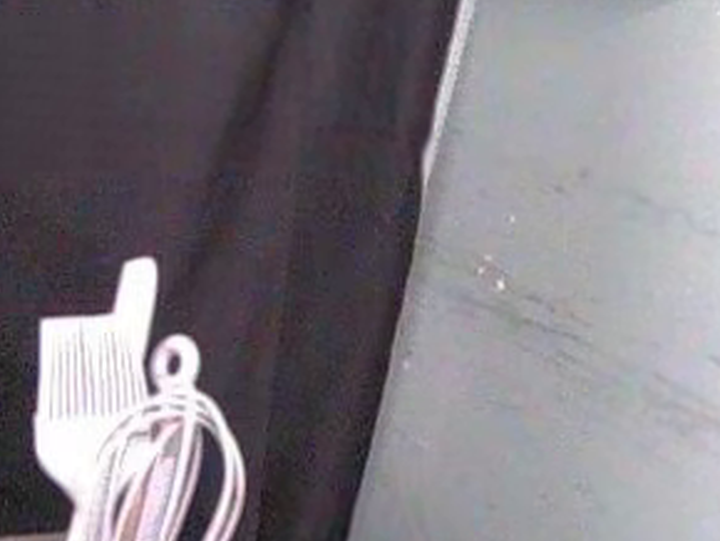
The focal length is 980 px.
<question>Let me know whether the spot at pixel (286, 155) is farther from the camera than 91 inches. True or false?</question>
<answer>False.</answer>
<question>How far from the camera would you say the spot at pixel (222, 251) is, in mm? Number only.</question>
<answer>941</answer>
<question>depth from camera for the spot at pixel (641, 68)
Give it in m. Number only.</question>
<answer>0.804</answer>
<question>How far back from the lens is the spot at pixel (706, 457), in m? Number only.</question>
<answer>0.753</answer>
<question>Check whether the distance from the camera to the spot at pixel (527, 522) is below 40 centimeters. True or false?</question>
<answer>False.</answer>
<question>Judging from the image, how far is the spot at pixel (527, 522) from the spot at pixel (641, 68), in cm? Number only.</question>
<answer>39.7</answer>
